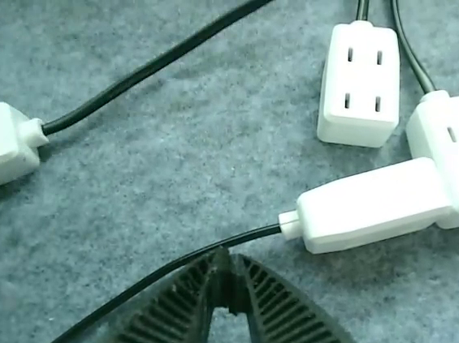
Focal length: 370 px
Q: Can you confirm whether the plug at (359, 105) is narrower than 2 centimetres? Answer in JSON.
A: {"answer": false}
Q: In relation to the plug, is the plugged socket block at (16, 134) right or left in the image? Answer in JSON.
A: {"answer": "left"}
